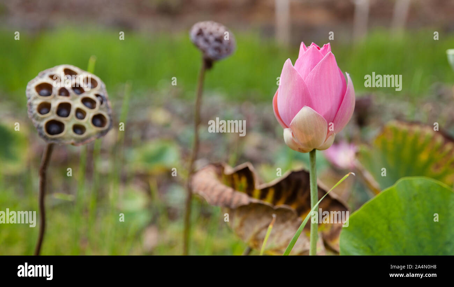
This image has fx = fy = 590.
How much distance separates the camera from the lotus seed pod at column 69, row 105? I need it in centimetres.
61 centimetres
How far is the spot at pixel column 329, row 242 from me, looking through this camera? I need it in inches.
28 inches
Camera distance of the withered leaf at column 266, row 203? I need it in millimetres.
623 millimetres
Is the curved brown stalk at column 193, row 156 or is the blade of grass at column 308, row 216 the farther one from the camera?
the curved brown stalk
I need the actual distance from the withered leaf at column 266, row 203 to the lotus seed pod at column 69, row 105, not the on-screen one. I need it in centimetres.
23 centimetres
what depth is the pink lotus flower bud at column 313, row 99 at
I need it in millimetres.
539 millimetres
